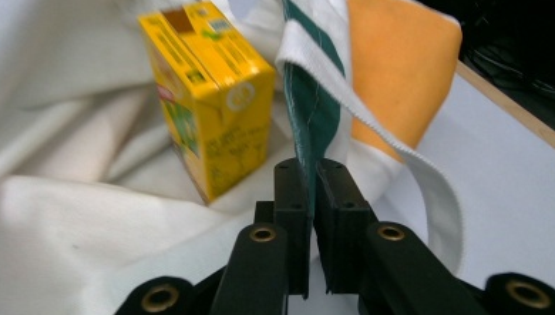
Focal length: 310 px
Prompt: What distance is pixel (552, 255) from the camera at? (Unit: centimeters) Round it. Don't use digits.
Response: Twenty-two centimetres.

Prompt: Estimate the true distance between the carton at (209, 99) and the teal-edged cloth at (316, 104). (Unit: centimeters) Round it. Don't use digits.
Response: Four centimetres.

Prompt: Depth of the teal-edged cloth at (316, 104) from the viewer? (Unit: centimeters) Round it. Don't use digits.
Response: Thirteen centimetres.

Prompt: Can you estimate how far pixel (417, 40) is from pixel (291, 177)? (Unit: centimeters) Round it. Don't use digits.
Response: Fifteen centimetres.

